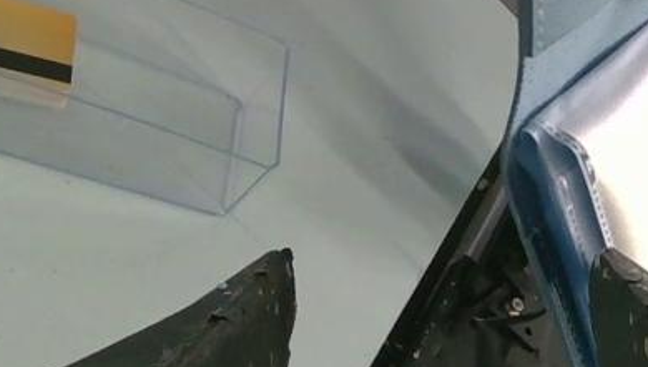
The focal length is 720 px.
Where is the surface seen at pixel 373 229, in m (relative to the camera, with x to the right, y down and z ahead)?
(0.035, 0.031, 0.486)

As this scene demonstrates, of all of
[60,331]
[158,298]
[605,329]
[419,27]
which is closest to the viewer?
[605,329]

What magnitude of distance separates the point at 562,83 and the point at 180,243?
0.990 feet

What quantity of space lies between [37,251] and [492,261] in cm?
29.8

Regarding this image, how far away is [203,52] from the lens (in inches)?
19.23

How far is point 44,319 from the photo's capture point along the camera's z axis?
0.358 metres

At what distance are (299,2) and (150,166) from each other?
0.672 ft

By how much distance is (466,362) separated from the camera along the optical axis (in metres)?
0.464

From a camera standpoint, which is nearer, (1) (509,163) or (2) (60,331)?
(1) (509,163)

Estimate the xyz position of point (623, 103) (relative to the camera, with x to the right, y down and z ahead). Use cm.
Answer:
(6.6, -1.8, 14.9)

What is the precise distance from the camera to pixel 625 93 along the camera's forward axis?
14.9 cm

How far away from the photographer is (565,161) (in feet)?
0.463

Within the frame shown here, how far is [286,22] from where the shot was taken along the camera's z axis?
1.784 feet

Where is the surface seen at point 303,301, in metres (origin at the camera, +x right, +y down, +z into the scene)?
(-0.010, 0.070, 0.432)

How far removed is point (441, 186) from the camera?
1.778 ft

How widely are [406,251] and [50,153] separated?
22.6 centimetres

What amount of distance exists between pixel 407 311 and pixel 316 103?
0.160 metres

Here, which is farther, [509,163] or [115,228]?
[115,228]

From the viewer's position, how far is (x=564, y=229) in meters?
0.143

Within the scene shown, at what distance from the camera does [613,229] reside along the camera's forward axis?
145 mm

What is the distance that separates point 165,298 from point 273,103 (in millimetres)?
162

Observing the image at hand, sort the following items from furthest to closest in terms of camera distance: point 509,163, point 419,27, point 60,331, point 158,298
point 419,27 > point 158,298 > point 60,331 > point 509,163

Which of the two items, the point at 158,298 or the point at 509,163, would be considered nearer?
the point at 509,163
